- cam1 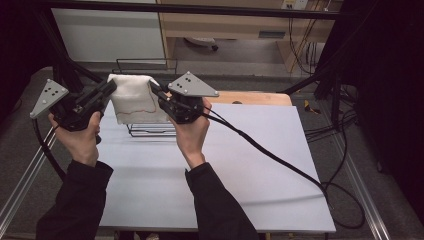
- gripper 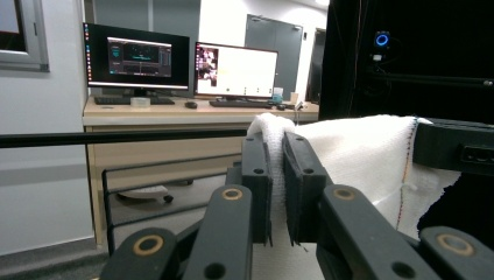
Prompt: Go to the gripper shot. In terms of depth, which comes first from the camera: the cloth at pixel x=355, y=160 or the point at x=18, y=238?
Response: The cloth at pixel x=355, y=160

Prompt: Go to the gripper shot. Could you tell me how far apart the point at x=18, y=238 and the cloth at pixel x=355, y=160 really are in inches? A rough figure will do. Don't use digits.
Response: Sixty-three inches

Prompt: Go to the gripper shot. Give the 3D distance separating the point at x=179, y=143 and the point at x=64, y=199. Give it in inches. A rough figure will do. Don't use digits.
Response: Twenty-four inches

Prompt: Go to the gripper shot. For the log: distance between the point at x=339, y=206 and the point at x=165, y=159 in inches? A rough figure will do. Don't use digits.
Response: Fifty-eight inches

